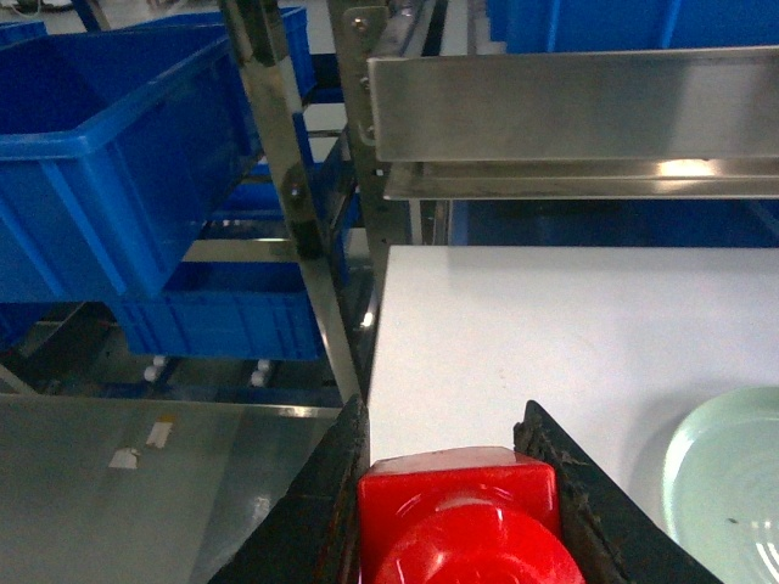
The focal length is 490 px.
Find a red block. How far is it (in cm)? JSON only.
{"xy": [464, 516], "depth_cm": 6.8}
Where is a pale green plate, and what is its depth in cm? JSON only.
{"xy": [721, 473], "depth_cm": 28.8}
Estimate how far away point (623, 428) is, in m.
0.314
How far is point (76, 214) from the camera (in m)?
0.403
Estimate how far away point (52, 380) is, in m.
0.974
